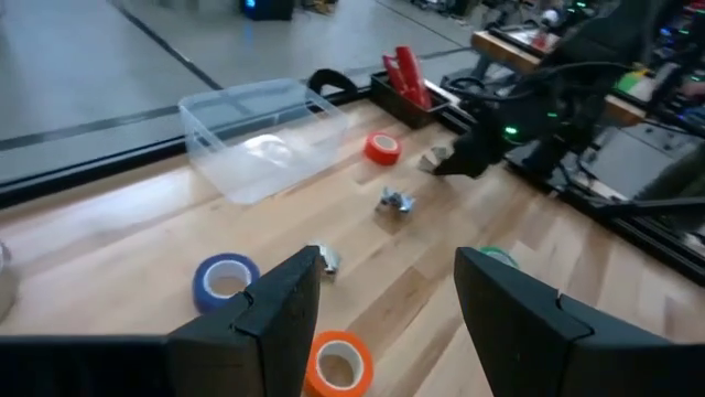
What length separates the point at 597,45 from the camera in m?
0.454

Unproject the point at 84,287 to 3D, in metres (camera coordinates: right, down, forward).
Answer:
(-0.246, 0.078, 0.320)

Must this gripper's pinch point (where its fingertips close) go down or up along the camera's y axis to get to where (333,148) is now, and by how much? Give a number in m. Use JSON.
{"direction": "up", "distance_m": 0.098}

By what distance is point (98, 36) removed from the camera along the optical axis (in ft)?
8.123

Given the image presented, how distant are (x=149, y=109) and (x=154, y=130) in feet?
0.711

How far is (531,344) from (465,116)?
81.6cm

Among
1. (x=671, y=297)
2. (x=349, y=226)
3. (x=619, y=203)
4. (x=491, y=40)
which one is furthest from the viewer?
(x=491, y=40)

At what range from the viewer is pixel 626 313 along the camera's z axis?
0.508m

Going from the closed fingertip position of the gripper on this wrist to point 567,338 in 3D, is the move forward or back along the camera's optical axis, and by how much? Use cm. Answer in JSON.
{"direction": "back", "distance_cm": 5.2}

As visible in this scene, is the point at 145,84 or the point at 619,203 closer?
the point at 619,203

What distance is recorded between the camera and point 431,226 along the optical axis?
1.739 ft

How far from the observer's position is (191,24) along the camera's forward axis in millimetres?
3048

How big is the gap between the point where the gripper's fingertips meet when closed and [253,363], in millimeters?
62

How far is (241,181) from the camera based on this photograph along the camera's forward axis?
0.419 metres

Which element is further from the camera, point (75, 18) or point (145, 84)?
point (75, 18)

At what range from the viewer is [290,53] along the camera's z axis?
318.7cm

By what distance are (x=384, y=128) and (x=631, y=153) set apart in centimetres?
374.2

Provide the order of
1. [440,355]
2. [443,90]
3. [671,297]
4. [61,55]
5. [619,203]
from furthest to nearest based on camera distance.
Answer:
[61,55]
[443,90]
[619,203]
[671,297]
[440,355]

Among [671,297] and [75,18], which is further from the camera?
[75,18]

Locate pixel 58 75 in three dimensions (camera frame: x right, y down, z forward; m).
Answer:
(-1.702, -0.723, 2.025)

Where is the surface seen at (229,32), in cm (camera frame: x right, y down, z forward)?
(-112.0, -150.7, 316.1)

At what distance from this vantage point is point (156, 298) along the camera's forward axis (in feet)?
1.090

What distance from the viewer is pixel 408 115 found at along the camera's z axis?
0.731 m

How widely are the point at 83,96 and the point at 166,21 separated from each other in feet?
4.446

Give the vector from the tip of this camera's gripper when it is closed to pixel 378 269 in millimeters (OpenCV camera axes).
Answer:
(19, 65, 329)

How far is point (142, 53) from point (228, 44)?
0.718 m

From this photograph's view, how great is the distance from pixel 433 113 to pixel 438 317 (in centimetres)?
45.6
